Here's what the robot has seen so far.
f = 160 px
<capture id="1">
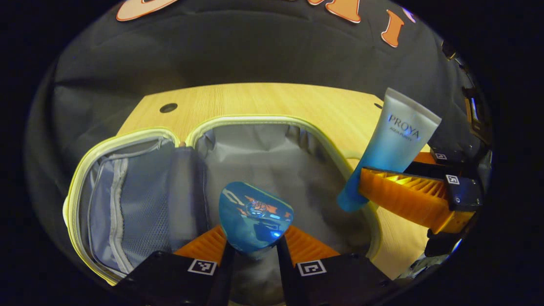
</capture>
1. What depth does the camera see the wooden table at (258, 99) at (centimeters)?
From the look of it, the wooden table at (258, 99) is 47.5 centimetres from the camera.
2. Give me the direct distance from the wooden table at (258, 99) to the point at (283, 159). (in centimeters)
The straight-line distance between the wooden table at (258, 99) and the point at (283, 159) is 30.5 centimetres.
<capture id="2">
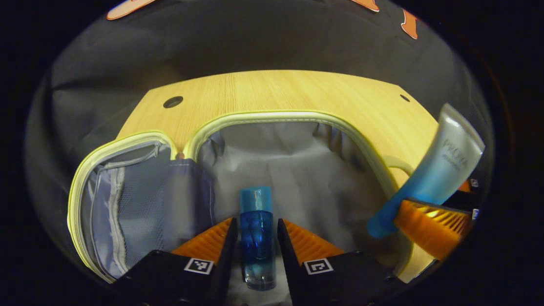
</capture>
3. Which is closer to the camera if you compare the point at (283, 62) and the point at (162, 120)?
Between the point at (283, 62) and the point at (162, 120), the lens is nearest to the point at (162, 120).
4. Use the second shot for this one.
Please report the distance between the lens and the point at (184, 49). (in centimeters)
The range from the camera to the point at (184, 49) is 28.8 centimetres.
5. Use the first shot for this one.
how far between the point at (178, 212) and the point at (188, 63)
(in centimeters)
Measured point to point, the point at (178, 212) and the point at (188, 63) are 47.8 centimetres apart.
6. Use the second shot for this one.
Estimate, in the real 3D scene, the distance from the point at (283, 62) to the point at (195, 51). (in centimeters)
From the point at (283, 62) to the point at (195, 51) it is 27.3 centimetres.
